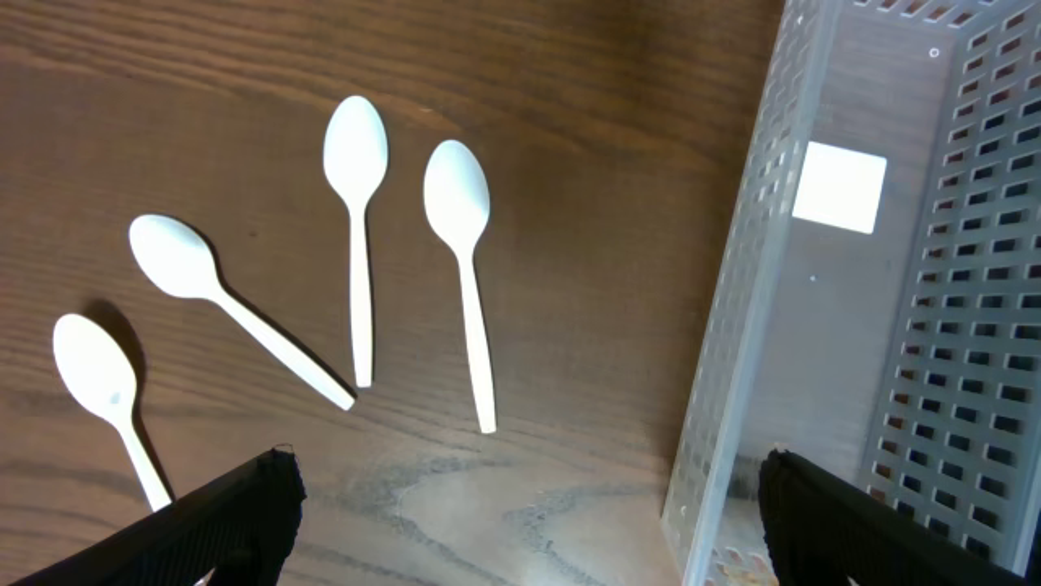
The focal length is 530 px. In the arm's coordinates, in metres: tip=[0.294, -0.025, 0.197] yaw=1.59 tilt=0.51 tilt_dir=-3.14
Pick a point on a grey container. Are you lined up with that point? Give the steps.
Grey container: at (846, 310)
Going straight down, the gripper lands at: (521, 371)
Offset right in the picture ~ 0.187 m
Offset up in the picture ~ 0.035 m
Picture right, in the arm's axes = (cos(yaw), sin(yaw)) = (cos(1.59), sin(1.59)) = (-0.019, 1.000)
Picture up, in the arm's axes = (-sin(yaw), cos(yaw)) = (-1.000, -0.019)
Move = offset right * picture right + offset up * picture up = 0.187 * (-0.019, 1.000) + 0.035 * (-1.000, -0.019) = (-0.039, 0.186) m
Target = tip + move = (0.294, -0.025) + (-0.039, 0.186) = (0.255, 0.161) m
Length of the move = sqrt((-0.039)**2 + 0.186**2) = 0.190 m
Lined up (within 0.02 m)? 0.190 >= 0.02, so no
